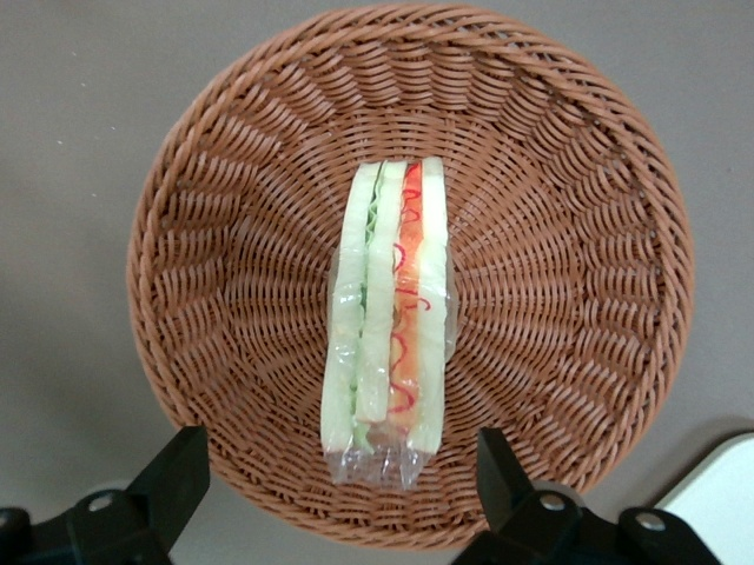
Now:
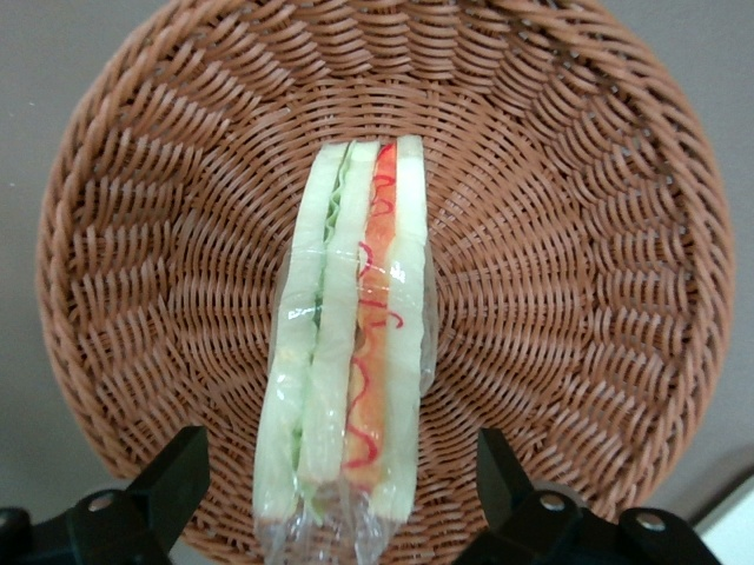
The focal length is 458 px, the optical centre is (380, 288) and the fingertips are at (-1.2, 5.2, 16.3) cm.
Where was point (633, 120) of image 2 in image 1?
[612, 147]
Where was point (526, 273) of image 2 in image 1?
[526, 270]
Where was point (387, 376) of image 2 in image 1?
[420, 345]
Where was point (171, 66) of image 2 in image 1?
[242, 103]
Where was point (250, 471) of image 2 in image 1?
[292, 437]
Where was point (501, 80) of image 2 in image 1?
[506, 112]
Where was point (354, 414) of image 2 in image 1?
[396, 374]
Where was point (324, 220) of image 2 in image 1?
[365, 226]
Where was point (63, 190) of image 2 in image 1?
[153, 200]
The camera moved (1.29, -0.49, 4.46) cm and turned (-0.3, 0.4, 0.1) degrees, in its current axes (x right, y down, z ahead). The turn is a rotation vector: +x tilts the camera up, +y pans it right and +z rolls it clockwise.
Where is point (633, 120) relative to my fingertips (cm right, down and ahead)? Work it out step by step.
Match in image 1: (612, 147)
Lens distortion: small
Corrected for the turn = (612, 147) rotated by (0.3, -0.4, -0.1) degrees = (608, 144)
Shift in x = 608 - 633 = -25 px
Pixels from centre = 608 - 380 = 228 px
Depth = (focal length × move right - pixels from centre × move ahead) / shift = (458 × 1.29 - 228 × 4.46) / (-25) = (590.82 - 1016.88) / (-25) = -426.06 / (-25) = 17.0 cm
Right of the camera = (x - centre x) × depth / focal length = (633 - 380) × 17.0 / 458 = 9.4 cm
Down from the camera = (y - centre y) × depth / focal length = (120 - 288) × 17.0 / 458 = -6.2 cm
Offset = (right, down, depth) - fingertips = (9.4, -6.2, 17.0) - (-1.2, 5.2, 16.3) = (10.6, -11.4, 0.7) cm
Between the fingers? no
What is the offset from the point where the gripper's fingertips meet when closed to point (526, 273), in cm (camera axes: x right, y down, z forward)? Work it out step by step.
Match in image 1: (526, 270)
Lens distortion: small
Corrected for the turn = (526, 270) rotated by (0.3, -0.4, -0.1) degrees = (522, 267)
Shift in y = 267 - 273 = -6 px, too small to triangulate
Depth by eye ≈ 22.4 cm
Right of the camera = (x - centre x) × depth / focal length = (526 - 380) × 22.4 / 458 = 7.1 cm
Down from the camera = (y - centre y) × depth / focal length = (273 - 288) × 22.4 / 458 = -0.7 cm
Offset = (right, down, depth) - fingertips = (7.1, -0.7, 22.4) - (-1.2, 5.2, 16.3) = (8.3, -5.9, 6.1) cm
Between the fingers? no
